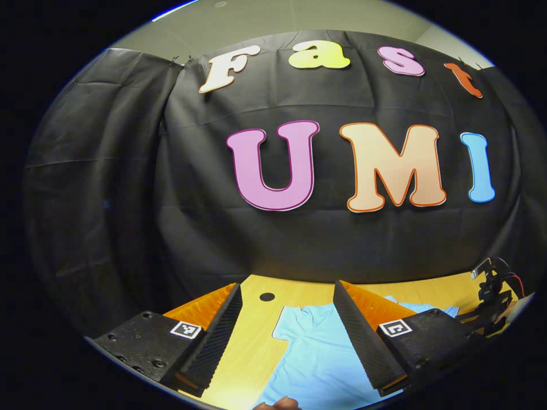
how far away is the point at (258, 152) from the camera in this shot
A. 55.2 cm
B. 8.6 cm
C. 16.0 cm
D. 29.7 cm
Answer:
A
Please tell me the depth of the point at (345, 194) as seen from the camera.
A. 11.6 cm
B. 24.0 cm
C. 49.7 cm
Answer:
C
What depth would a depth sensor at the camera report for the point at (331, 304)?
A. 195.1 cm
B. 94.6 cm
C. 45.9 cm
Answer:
C
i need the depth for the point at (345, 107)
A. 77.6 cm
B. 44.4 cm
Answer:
B
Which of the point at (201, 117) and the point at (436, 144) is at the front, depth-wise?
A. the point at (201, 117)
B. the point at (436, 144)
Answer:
B
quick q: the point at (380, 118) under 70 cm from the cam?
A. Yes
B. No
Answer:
A
